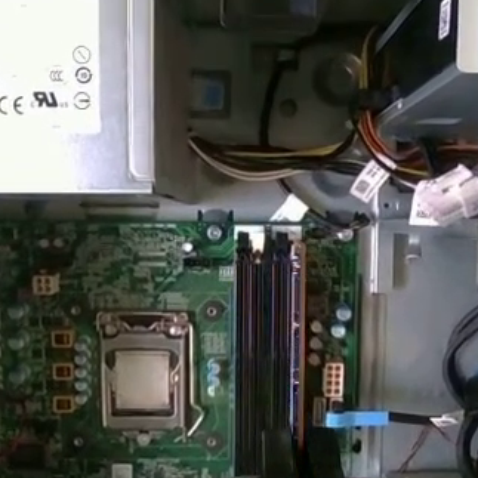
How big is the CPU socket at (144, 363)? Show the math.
Real size ≈ 6.6 cm
Edge pixels: (144, 312), (144, 429)
Size in pixels = 429 - 312 = 117 px
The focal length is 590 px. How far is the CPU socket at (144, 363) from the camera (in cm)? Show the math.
Depth = focal length · real size / size in pixels = 590 · 6.6 / 117 = 33.3 cm
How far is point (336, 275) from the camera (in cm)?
32.6
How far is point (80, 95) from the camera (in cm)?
17.5
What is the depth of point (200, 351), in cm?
32.7
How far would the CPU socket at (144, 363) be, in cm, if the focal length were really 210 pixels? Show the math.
Depth = focal length · real size / size in pixels = 210 · 6.6 / 117 = 11.8 cm
